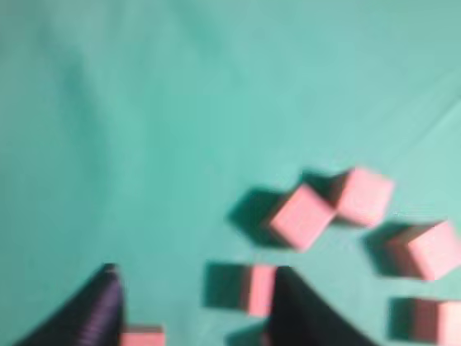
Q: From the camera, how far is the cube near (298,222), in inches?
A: ~10 inches
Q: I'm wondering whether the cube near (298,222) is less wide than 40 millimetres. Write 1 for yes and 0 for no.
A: 1
